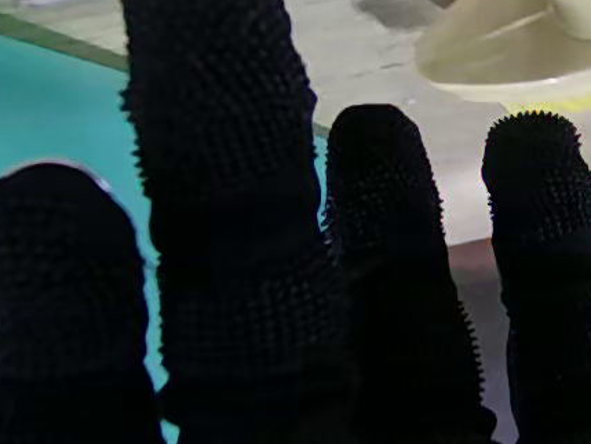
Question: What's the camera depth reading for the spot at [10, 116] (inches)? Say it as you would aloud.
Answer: Six inches.

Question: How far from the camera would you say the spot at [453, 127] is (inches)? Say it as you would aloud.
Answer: Ten inches.

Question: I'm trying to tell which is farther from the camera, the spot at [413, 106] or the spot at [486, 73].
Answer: The spot at [413, 106].

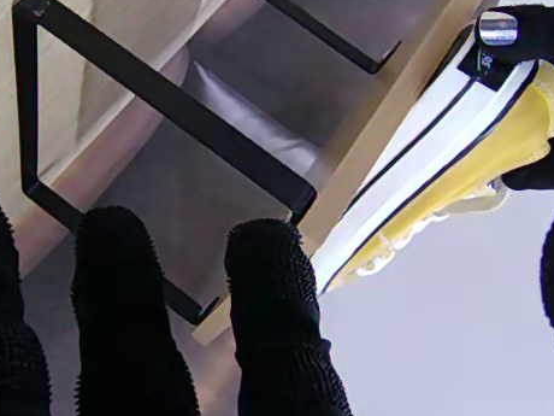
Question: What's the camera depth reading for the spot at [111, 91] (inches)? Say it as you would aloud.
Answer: Eighteen inches.

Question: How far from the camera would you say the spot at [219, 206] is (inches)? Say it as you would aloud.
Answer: Twenty-one inches.

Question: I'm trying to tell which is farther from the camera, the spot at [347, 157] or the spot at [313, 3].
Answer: The spot at [313, 3].

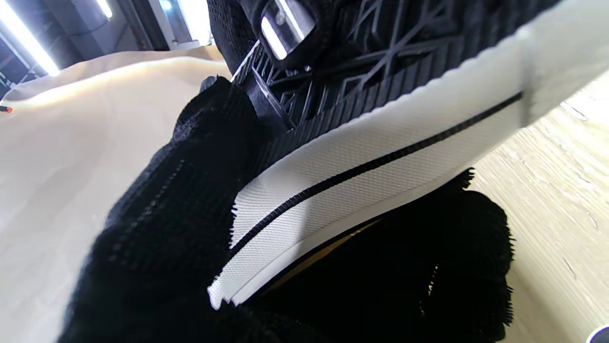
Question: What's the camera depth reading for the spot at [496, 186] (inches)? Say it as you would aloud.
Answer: Eleven inches.

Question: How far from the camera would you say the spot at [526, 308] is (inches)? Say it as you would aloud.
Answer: Ten inches.

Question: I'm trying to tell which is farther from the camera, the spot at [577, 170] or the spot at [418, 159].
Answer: The spot at [577, 170].

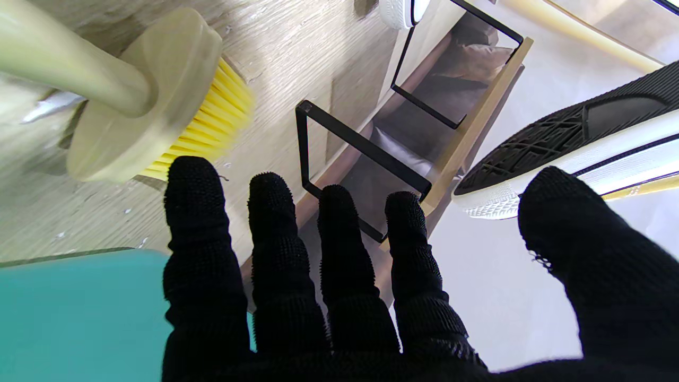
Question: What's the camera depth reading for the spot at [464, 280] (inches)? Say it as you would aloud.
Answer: Eighteen inches.

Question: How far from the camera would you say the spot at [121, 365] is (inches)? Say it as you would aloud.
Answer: Five inches.

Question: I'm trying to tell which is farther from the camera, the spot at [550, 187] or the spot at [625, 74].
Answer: The spot at [625, 74].

